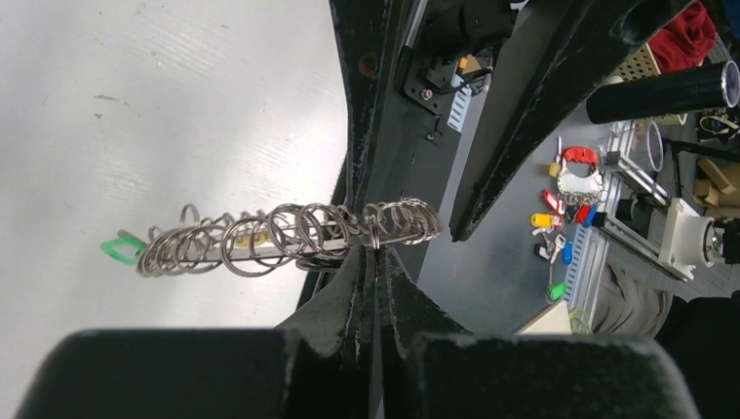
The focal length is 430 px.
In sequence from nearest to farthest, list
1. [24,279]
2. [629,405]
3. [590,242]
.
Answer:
[629,405] → [24,279] → [590,242]

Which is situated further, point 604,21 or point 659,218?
point 659,218

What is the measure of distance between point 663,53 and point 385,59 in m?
0.90

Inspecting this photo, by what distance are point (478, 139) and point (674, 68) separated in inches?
34.60

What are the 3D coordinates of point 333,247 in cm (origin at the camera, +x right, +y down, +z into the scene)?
(-1.3, 1.4, 15.5)

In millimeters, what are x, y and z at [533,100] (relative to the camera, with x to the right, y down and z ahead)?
(39, -26, 98)

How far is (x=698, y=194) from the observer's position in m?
3.26

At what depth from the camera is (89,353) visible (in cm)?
3.4

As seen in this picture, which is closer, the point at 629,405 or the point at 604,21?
the point at 629,405

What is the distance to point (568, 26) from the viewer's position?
0.09 meters

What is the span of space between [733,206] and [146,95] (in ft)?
12.99

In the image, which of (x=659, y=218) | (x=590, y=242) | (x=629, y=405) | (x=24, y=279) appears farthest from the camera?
(x=659, y=218)

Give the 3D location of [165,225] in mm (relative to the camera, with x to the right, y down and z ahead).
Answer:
(-186, 15, 388)

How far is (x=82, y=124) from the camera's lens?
35.1cm

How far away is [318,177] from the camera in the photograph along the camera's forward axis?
0.47 metres

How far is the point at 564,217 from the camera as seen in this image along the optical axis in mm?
737

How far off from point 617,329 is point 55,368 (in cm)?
106.3

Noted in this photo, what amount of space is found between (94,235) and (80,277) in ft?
0.12

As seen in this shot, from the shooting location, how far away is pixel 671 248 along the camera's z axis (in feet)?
2.99

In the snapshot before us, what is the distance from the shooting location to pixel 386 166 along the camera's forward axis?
522 mm

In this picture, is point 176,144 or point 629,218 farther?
point 629,218

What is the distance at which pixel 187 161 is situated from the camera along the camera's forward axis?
0.40 m

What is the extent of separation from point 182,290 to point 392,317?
1.201ft
